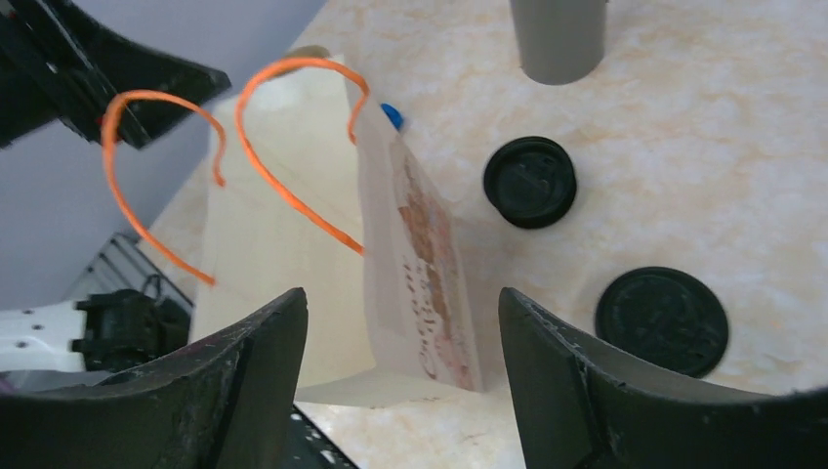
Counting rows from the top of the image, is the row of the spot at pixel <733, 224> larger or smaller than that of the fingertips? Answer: The row number is smaller for the spot at pixel <733, 224>.
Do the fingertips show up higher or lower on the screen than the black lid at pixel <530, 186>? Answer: In the shot, the fingertips appear lower than the black lid at pixel <530, 186>.
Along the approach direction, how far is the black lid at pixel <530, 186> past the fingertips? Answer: 9.8 in from the fingertips.
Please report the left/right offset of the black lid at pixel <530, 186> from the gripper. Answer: 5.0 in to the right, more or less.
